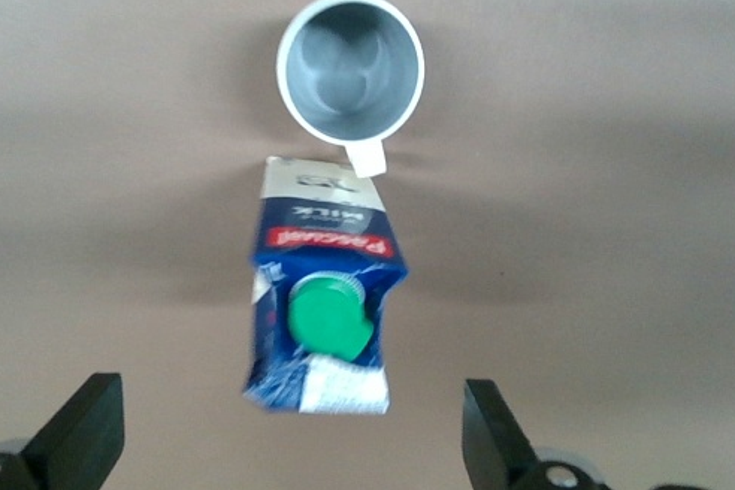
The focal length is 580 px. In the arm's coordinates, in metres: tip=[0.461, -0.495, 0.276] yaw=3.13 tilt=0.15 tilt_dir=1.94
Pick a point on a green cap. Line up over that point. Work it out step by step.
Green cap: at (330, 323)
Spot straight below the gripper: (294, 289)
Error right in the image ≈ 0.014 m
Error up in the image ≈ -0.014 m
Image right, in the arm's axes = (cos(yaw), sin(yaw)) = (cos(3.13), sin(3.13)) = (-1.000, 0.012)
Image up, in the arm's axes = (-sin(yaw), cos(yaw)) = (-0.012, -1.000)
Move = error right × image right + error up × image up = 0.014 × (-1.000, 0.012) + (-0.014) × (-0.012, -1.000) = (-0.014, 0.014) m
Target = tip + move = (0.461, -0.495) + (-0.014, 0.014) = (0.447, -0.481) m
Length of the move = √((-0.014)² + 0.014²) = 0.01980 m
Lined up to begin with (within 0.02 m)? 0.01980 < 0.02, so yes
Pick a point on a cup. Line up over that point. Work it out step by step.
Cup: at (350, 61)
Spot straight below the gripper: (294, 289)
Error right in the image ≈ 0.041 m
Error up in the image ≈ 0.093 m
Image right, in the arm's axes = (cos(yaw), sin(yaw)) = (cos(3.13), sin(3.13)) = (-1.000, 0.012)
Image up, in the arm's axes = (-sin(yaw), cos(yaw)) = (-0.012, -1.000)
Move = error right × image right + error up × image up = 0.041 × (-1.000, 0.012) + 0.093 × (-0.012, -1.000) = (-0.042, -0.093) m
Target = tip + move = (0.461, -0.495) + (-0.042, -0.093) = (0.419, -0.588) m
Length of the move = √((-0.042)² + (-0.093)²) = 0.102 m
Lined up to begin with (within 0.02 m)? 0.102 ≥ 0.02, so no
